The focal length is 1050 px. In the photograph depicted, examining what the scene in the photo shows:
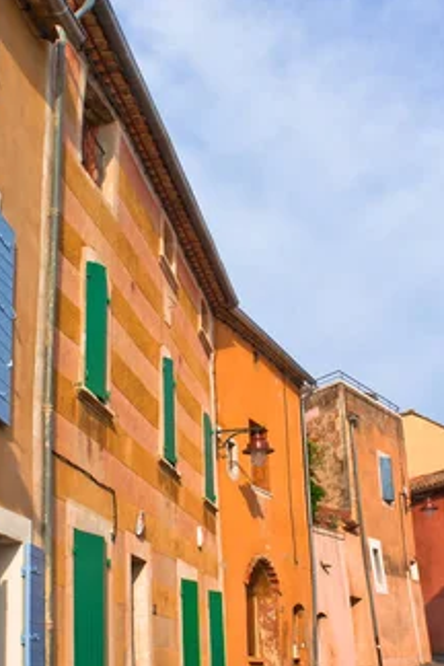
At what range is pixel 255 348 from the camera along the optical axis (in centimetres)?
1985

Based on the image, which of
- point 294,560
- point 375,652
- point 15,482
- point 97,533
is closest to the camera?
point 15,482

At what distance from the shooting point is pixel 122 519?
10965 millimetres

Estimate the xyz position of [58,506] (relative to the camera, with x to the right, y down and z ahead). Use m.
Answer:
(-1.42, 1.51, 9.02)

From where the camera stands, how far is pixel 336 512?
24333 mm

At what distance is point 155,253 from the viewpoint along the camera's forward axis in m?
13.7

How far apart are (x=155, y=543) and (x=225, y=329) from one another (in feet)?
22.1

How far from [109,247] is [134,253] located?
3.68ft

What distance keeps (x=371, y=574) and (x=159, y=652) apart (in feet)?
48.8

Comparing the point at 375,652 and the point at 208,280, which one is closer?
the point at 208,280

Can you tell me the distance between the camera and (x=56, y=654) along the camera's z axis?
8.62 m

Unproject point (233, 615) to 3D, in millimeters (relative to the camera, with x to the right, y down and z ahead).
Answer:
(181, 4516, 16570)

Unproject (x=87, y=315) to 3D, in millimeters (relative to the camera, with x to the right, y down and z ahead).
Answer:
(-1329, -170, 10329)

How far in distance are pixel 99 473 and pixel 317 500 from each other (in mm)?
14896

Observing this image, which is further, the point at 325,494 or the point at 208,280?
the point at 325,494

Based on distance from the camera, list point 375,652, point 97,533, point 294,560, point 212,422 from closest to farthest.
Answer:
point 97,533 < point 212,422 < point 294,560 < point 375,652

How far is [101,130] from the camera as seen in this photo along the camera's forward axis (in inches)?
480

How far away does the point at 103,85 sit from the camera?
11792 millimetres

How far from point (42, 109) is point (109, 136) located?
2570 mm

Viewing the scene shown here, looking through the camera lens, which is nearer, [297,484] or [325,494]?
[297,484]

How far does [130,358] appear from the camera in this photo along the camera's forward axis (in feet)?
39.3

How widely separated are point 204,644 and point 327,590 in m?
8.56

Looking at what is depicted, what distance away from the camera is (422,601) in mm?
29963
